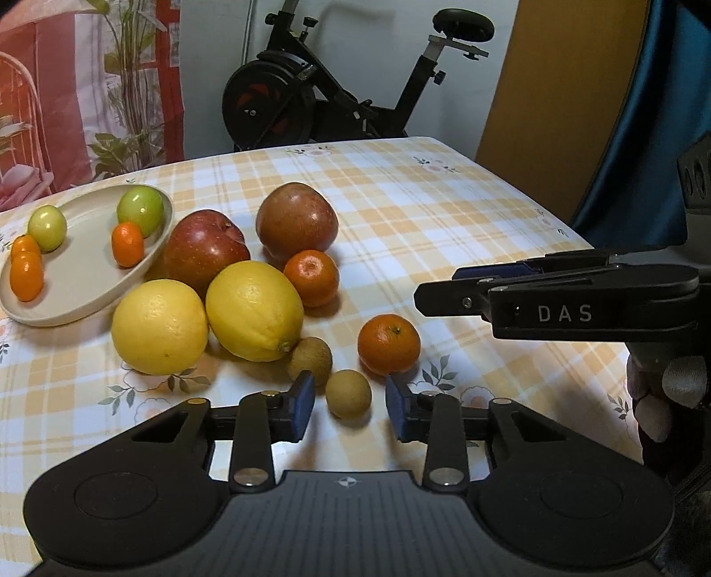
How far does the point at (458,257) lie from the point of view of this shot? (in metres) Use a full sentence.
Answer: The point at (458,257) appears at a camera distance of 0.301 m.
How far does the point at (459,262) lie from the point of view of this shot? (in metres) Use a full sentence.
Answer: The point at (459,262) appears at a camera distance of 0.297 m.
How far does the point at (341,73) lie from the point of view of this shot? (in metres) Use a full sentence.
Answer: The point at (341,73) appears at a camera distance of 1.245 m.
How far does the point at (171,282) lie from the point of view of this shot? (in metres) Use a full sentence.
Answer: The point at (171,282) appears at a camera distance of 0.177 m.
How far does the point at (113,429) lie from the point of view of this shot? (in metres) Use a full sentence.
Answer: The point at (113,429) appears at a camera distance of 0.150 m.
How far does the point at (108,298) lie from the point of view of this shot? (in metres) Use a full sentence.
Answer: The point at (108,298) appears at a camera distance of 0.193 m.
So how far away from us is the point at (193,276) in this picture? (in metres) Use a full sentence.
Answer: Looking through the camera, the point at (193,276) is about 0.193 m away.
